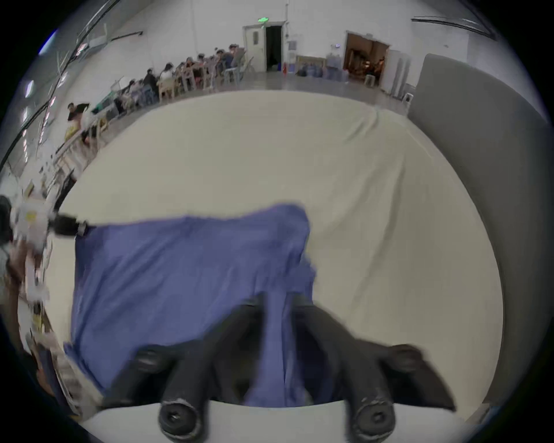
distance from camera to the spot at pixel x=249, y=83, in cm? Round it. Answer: approximately 328 centimeters
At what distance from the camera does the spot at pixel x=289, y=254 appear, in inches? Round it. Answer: approximately 9 inches
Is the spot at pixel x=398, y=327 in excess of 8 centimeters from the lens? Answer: yes
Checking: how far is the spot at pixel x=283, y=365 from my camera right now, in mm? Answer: approximately 148 millimeters
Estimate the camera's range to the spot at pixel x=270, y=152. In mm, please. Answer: approximately 379 millimeters
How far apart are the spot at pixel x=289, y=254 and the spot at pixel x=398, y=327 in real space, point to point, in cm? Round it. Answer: approximately 21 centimeters
